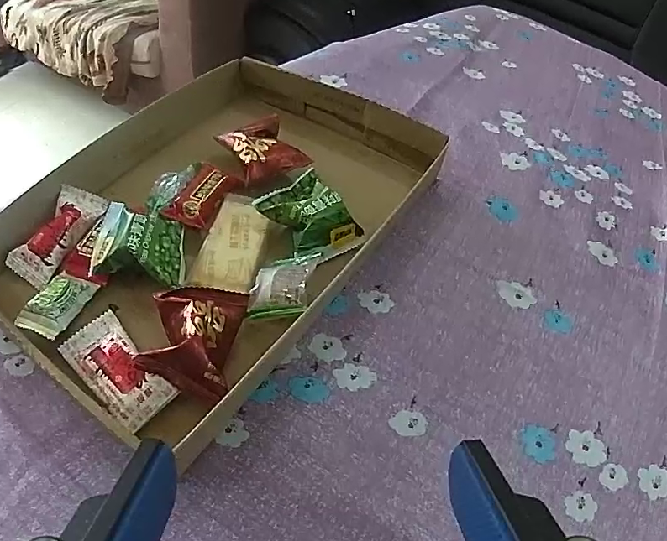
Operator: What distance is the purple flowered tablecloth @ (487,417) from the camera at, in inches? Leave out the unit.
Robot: 10.2
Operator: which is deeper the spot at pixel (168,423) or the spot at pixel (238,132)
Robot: spot at pixel (238,132)
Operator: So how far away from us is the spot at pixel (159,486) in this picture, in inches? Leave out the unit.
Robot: 3.6
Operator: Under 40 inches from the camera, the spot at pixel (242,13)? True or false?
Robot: False
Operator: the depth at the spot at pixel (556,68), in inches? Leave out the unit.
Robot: 22.5
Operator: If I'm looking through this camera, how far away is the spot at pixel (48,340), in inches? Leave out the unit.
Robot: 10.3
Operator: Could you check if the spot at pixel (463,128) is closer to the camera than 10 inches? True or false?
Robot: False
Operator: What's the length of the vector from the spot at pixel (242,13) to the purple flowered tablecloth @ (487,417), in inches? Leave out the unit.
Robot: 54.9
